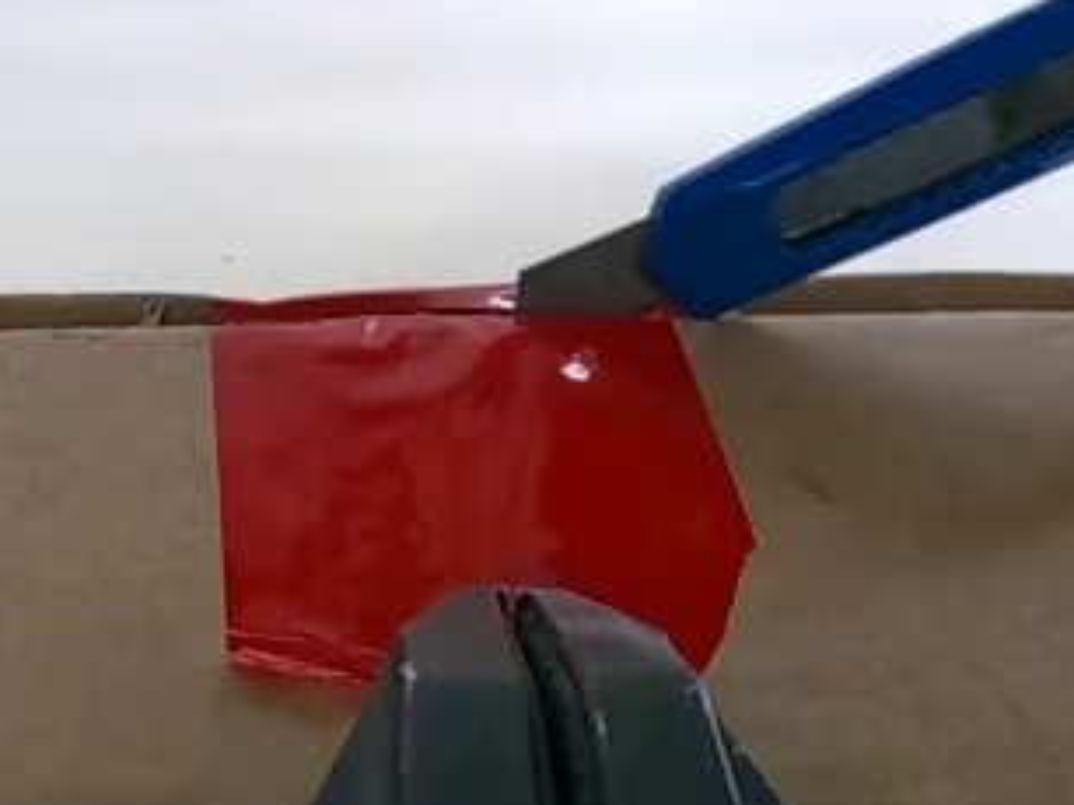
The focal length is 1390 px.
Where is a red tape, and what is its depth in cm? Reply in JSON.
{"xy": [470, 460], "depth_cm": 12.5}
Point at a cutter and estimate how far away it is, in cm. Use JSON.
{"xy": [1030, 71], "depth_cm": 13.5}
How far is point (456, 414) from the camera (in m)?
0.127
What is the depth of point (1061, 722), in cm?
10.9
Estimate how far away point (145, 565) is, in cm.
11.5
